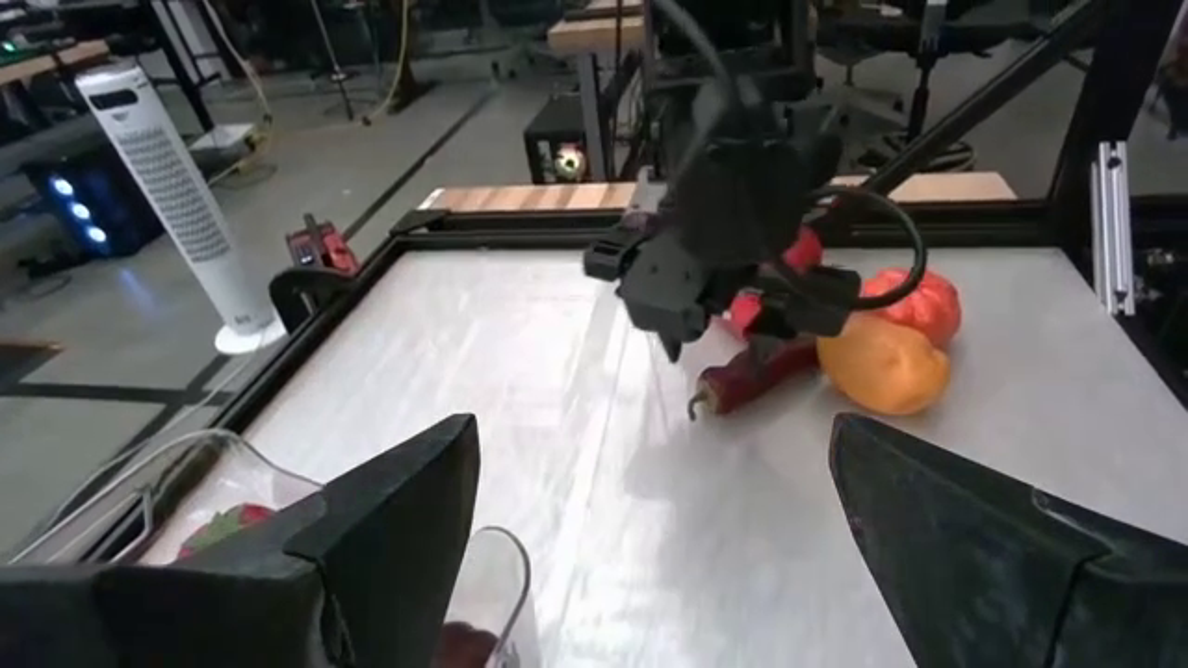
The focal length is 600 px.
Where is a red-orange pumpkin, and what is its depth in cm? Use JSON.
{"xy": [925, 312], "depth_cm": 46.2}
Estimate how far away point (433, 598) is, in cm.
8.6
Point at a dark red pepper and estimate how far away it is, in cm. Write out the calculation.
Position in the image: (732, 383)
Edge pixels: (739, 353), (759, 395)
Size in the image = √((759 − 739)² + (395 − 353)²) = 47 px
Physical size ≈ 3.6 cm
Distance = focal length × physical size / size in the image = 600 × 3.6 / 47 = 46.0 cm
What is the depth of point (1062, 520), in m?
0.07
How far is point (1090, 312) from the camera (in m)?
0.51
